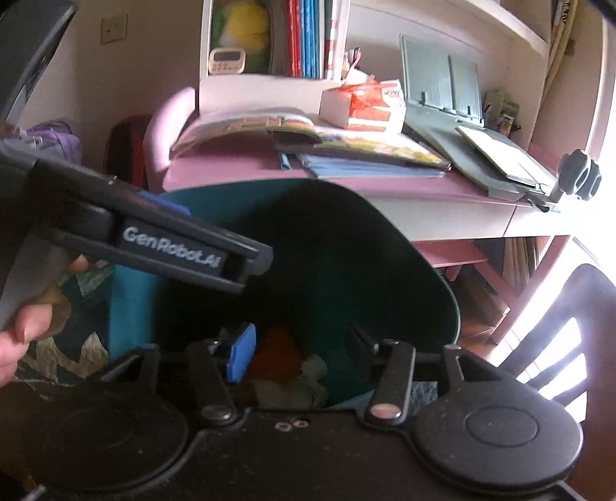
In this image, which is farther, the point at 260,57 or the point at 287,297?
the point at 260,57

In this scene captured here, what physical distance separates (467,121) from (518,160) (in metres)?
0.302

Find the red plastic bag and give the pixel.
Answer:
(275, 357)

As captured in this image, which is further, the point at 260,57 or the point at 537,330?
the point at 260,57

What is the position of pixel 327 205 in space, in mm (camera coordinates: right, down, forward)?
(26, -58, 292)

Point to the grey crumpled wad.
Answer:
(292,385)

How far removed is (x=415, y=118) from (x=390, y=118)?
0.432 ft

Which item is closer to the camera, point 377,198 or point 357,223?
point 357,223

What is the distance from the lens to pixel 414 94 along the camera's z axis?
1.998 ft

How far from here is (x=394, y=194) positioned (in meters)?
0.326

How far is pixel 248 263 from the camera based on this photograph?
115 mm

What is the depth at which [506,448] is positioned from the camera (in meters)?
0.036

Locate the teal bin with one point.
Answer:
(131,293)

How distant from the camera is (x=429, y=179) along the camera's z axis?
1.147 feet

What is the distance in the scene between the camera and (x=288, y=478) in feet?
0.128

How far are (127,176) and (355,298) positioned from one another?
2.300 feet

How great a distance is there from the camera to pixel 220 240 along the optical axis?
0.101m

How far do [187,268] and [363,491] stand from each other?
0.296 feet

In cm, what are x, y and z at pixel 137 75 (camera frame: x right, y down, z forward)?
(-44.9, -50.9, 56.1)

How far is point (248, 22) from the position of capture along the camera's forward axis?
1.466 ft
